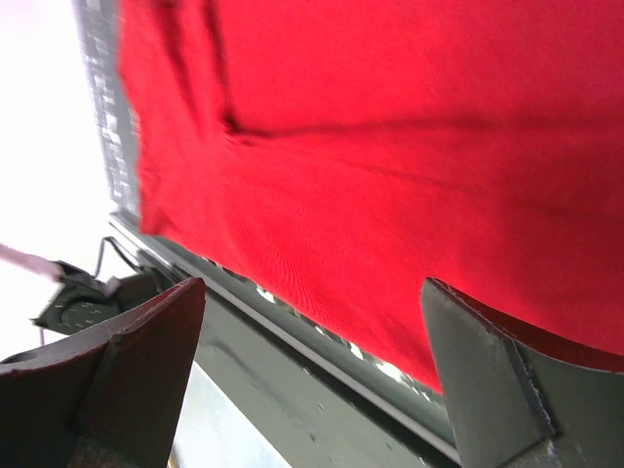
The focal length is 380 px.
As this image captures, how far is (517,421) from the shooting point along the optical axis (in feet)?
0.26

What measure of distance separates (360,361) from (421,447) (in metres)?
0.06

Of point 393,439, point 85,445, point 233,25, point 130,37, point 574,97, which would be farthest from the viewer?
point 130,37

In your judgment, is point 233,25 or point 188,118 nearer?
point 233,25

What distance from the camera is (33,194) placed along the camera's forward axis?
2.171ft

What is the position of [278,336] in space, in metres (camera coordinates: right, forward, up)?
(-0.032, 0.329, -0.085)

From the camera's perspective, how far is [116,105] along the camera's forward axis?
543 mm

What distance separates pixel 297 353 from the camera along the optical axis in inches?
12.24

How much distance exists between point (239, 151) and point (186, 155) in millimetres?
109

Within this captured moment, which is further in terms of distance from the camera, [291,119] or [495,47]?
[291,119]

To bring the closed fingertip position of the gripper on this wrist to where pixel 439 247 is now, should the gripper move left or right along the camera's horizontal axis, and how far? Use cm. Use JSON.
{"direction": "right", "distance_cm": 6.0}

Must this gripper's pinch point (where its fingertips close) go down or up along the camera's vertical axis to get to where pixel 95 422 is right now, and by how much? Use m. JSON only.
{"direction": "down", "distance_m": 0.018}

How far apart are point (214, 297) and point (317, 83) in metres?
0.28

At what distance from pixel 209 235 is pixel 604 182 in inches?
12.73

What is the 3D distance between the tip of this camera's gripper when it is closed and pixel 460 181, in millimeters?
79

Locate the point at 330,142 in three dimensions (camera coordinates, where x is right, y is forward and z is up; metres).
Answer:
(0.008, 0.220, 0.055)

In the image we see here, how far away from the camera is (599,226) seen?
128 millimetres

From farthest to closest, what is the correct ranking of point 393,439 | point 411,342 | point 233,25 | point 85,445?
point 233,25 → point 393,439 → point 411,342 → point 85,445

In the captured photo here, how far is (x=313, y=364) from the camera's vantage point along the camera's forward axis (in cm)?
29.7

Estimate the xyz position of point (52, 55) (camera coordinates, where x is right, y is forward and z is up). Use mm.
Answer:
(-435, 622, 302)

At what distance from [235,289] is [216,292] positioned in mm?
47

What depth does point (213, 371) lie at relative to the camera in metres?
0.46

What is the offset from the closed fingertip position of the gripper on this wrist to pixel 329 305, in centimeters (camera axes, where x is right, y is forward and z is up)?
(1.0, 10.2, -2.5)

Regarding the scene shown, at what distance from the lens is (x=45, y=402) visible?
0.06 meters

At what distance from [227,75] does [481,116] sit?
20.4 centimetres

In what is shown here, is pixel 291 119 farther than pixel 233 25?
No

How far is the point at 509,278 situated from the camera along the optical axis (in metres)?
0.16
